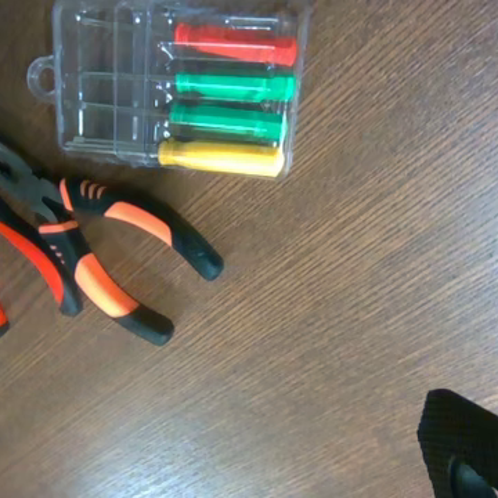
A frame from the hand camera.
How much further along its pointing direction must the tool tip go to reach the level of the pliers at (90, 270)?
About 138 mm.
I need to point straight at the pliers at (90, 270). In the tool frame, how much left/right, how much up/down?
Left by 60 mm, down by 38 mm.
